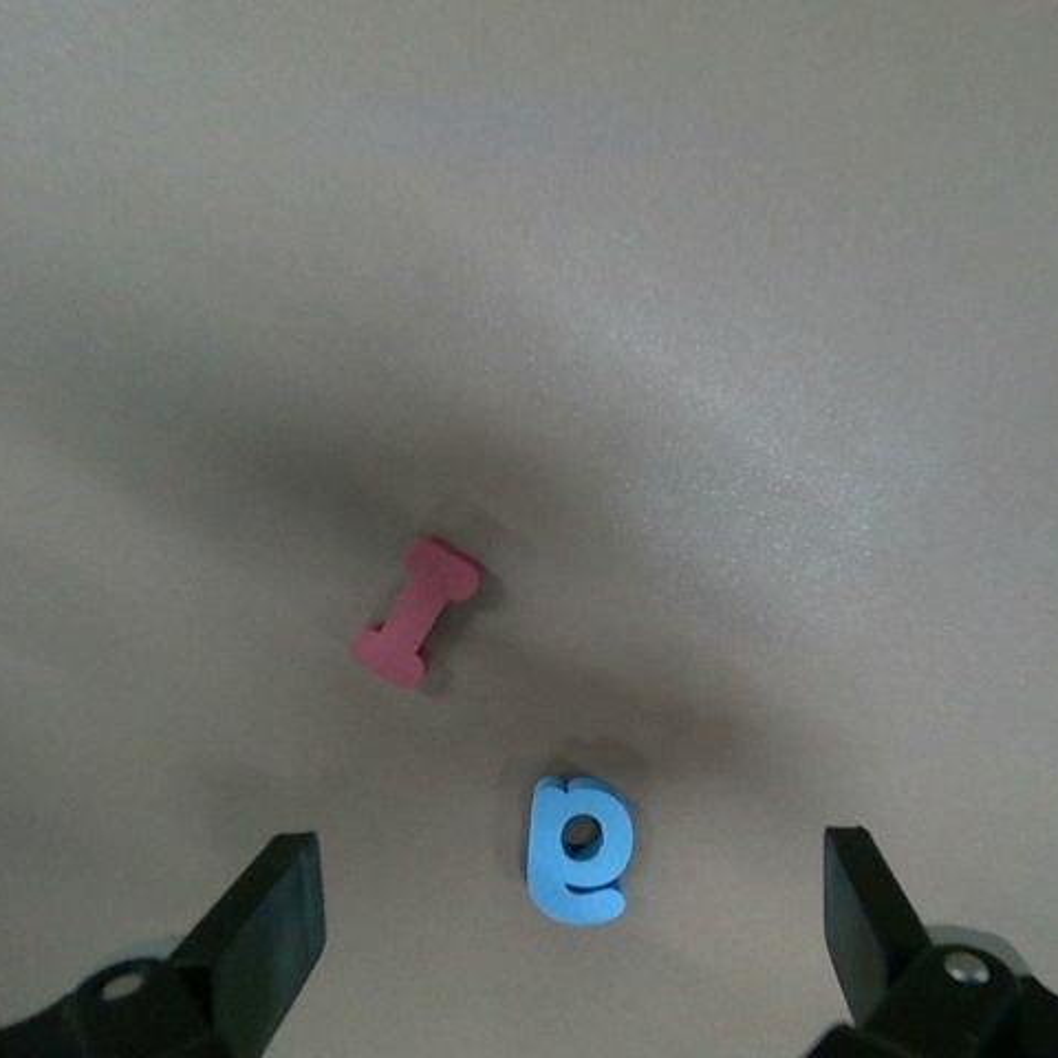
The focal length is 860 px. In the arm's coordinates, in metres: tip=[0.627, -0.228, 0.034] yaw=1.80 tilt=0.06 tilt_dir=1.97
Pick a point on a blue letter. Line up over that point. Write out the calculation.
Blue letter: at (574, 882)
Spot straight below the gripper: (573, 787)
Offset right in the image ≈ 0.000 m
Offset up in the image ≈ -0.023 m
Image right, in the arm's axes = (cos(yaw), sin(yaw)) = (cos(1.80), sin(1.80)) = (-0.227, 0.974)
Image up, in the arm's axes = (-sin(yaw), cos(yaw)) = (-0.974, -0.227)
Move = offset right * image right + offset up * image up = 0.000 * (-0.227, 0.974) + (-0.023) * (-0.974, -0.227) = (0.022, 0.005) m
Target = tip + move = (0.627, -0.228) + (0.022, 0.005) = (0.649, -0.223) m
Length of the move = sqrt(0.022^2 + 0.005^2) = 0.023 m
Lined up before the move (within 0.02 m)? 0.023 >= 0.02, so no
